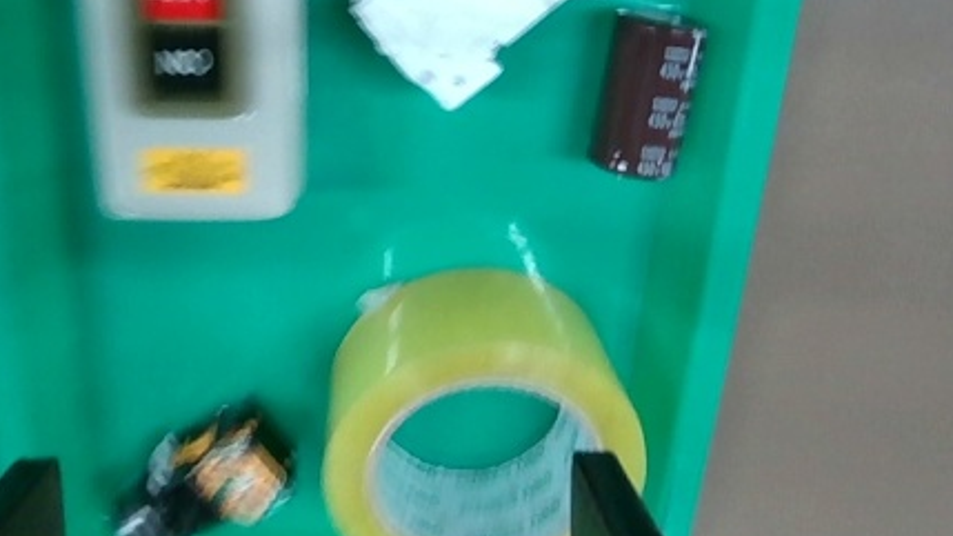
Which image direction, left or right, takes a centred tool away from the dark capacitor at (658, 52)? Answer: Left
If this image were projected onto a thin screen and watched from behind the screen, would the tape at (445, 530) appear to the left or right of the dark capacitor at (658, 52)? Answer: Right
